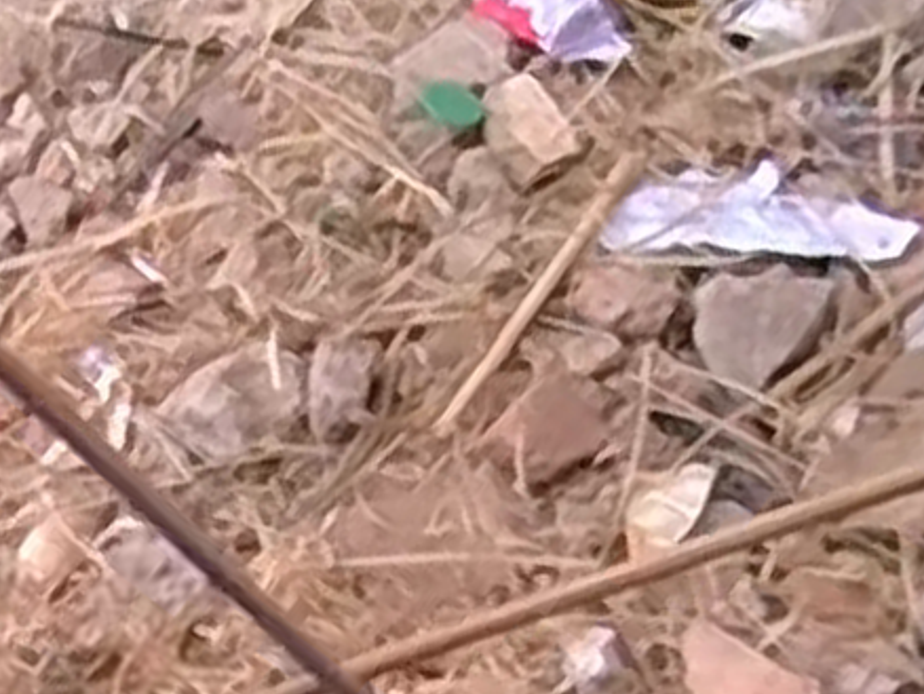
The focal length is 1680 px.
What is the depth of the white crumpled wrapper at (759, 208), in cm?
106.4
